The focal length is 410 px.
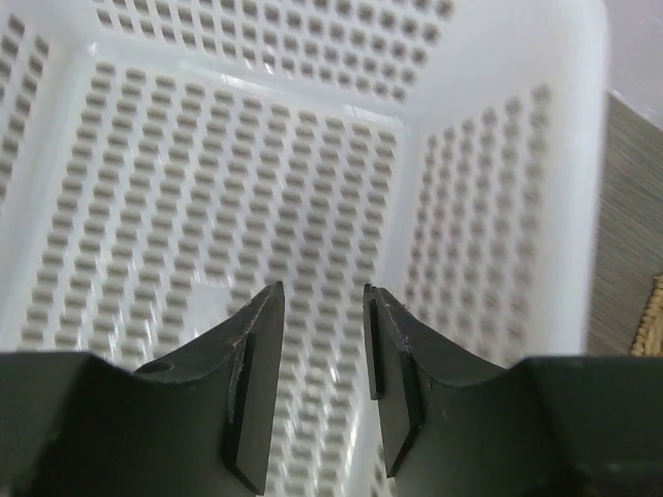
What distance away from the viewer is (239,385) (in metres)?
0.08

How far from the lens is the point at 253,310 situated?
11.6 cm

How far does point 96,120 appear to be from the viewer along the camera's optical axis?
0.693 ft

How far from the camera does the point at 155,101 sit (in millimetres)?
215

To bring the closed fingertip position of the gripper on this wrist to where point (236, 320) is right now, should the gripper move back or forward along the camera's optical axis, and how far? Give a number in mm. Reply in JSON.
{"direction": "back", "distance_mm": 42}

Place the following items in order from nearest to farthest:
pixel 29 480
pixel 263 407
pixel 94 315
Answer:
1. pixel 29 480
2. pixel 263 407
3. pixel 94 315

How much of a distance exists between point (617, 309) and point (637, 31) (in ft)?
0.52

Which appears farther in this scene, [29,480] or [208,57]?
[208,57]

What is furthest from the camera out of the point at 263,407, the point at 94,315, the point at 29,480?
the point at 94,315

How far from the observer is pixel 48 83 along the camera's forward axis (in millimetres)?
207

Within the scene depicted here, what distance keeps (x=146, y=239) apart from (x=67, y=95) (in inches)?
3.42

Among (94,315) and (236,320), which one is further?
(94,315)

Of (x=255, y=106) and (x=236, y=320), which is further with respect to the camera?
(x=255, y=106)

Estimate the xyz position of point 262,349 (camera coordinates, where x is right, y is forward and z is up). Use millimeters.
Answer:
(-18, 102, -25)

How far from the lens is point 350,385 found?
22.2 cm

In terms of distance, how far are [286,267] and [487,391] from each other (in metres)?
0.18

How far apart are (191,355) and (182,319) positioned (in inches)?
5.47

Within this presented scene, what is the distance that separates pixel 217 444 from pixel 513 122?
5.99 inches

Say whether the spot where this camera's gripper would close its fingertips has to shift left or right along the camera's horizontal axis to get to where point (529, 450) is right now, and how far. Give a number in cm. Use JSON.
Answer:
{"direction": "right", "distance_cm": 2.1}

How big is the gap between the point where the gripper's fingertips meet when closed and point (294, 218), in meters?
0.08

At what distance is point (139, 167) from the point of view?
0.693 feet

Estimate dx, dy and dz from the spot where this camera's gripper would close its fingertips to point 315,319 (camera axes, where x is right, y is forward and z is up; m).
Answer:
(-0.007, 0.068, -0.020)

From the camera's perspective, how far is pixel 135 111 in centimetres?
21.4

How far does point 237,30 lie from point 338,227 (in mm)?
115

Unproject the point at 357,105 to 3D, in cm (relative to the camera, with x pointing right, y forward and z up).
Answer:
(1.4, 23.2, 8.2)

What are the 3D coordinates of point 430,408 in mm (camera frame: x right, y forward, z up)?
(15, 60, -24)

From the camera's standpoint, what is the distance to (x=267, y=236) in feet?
0.71
